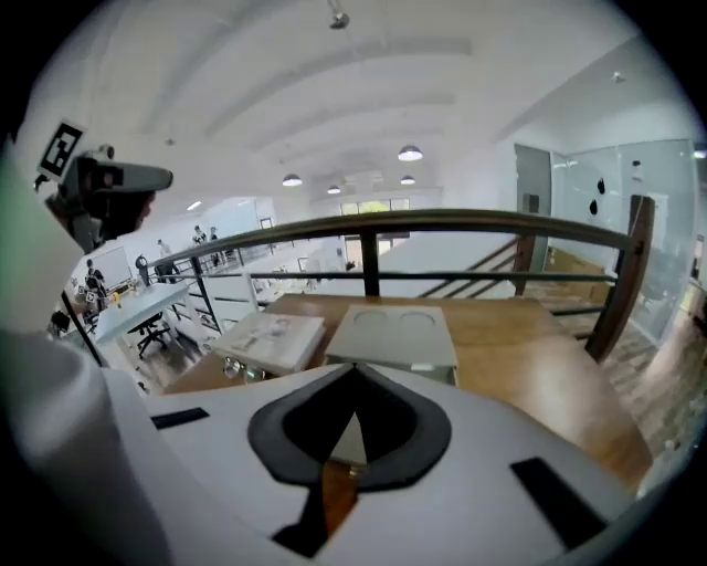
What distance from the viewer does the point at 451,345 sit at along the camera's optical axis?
0.906ft

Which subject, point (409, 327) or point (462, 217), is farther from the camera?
point (462, 217)

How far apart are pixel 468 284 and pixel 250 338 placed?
2406 millimetres

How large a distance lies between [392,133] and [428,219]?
18.930ft

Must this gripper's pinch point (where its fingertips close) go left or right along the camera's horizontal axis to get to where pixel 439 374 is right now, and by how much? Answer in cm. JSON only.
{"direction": "right", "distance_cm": 15.6}

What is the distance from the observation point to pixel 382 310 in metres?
0.42

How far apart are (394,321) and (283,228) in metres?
0.60

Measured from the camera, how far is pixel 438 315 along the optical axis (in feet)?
1.20

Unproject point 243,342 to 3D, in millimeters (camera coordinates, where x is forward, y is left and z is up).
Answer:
(362, 279, -151)

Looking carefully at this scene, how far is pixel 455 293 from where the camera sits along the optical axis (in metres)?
2.05

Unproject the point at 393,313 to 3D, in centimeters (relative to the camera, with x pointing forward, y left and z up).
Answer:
(40.1, -9.9, -7.7)

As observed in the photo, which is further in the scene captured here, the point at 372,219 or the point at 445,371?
the point at 372,219

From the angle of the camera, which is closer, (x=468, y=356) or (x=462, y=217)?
(x=468, y=356)

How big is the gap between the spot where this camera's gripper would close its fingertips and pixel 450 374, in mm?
243

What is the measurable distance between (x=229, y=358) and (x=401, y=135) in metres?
6.47

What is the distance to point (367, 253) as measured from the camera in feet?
2.05

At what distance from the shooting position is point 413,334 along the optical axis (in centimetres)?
32.4

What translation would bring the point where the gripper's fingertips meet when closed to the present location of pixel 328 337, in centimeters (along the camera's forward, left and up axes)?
(32.4, 6.1, -9.6)

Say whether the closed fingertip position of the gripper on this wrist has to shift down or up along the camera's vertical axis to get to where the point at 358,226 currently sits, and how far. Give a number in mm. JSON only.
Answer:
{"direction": "up", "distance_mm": 256}

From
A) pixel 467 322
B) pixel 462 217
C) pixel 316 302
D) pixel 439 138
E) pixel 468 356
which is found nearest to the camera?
pixel 468 356

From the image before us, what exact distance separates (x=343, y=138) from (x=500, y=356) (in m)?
6.19

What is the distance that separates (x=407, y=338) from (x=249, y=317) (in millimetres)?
465

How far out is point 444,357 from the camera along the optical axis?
25.6cm

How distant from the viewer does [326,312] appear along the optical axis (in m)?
0.56

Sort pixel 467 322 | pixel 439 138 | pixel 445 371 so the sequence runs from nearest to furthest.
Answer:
pixel 445 371
pixel 467 322
pixel 439 138

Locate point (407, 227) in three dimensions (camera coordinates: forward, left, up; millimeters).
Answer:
(541, -182, 189)

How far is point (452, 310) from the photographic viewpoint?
46.3 cm
